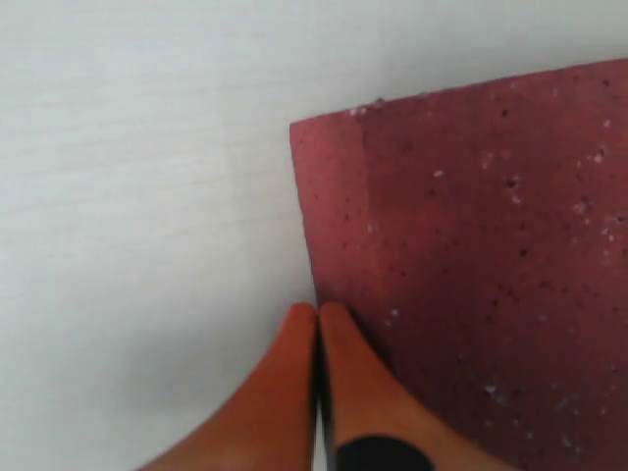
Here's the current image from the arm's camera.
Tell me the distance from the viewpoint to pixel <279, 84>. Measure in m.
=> Pixel <279, 84> sits about 0.133 m away.
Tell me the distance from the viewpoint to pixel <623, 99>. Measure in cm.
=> 11.1 cm from the camera.
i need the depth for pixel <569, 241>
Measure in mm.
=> Estimated at 108 mm.
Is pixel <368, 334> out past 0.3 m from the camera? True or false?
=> false
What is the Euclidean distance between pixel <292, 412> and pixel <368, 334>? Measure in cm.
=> roughly 4.0 cm
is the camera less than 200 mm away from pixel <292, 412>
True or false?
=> true
